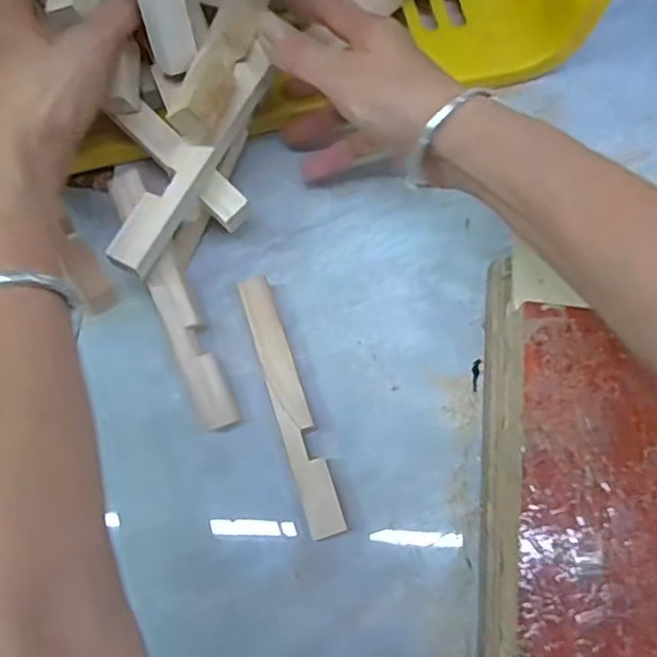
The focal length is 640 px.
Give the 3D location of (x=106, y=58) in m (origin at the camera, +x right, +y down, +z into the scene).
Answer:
(-0.113, -0.137, 0.326)

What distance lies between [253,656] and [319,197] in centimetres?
26.7

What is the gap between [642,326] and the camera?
256 mm

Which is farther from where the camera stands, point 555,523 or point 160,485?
point 160,485

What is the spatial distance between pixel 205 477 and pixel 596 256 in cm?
23.3

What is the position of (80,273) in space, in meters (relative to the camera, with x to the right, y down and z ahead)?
(-0.131, -0.029, 0.339)

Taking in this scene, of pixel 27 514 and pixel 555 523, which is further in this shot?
pixel 555 523

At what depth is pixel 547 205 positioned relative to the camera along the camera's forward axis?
27.3 centimetres

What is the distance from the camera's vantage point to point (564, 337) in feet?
1.059

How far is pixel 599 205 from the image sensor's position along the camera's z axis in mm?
260

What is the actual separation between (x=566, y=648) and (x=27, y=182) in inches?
12.35

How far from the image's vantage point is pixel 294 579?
0.345 meters

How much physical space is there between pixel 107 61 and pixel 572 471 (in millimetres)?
307

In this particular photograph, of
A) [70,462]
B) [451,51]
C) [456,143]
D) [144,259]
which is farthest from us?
[451,51]

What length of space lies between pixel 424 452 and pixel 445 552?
0.055 m

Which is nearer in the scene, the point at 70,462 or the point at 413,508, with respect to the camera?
the point at 70,462

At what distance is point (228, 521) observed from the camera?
1.155 ft

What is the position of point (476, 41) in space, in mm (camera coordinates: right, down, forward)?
(99, -192, 429)

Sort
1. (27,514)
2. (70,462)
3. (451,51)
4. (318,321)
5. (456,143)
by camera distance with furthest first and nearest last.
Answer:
(451,51) > (318,321) > (456,143) > (70,462) > (27,514)

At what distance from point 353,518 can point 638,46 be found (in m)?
0.369

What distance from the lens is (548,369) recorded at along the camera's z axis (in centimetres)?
31.8

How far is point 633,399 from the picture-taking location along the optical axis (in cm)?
31.3

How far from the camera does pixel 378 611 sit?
0.342m
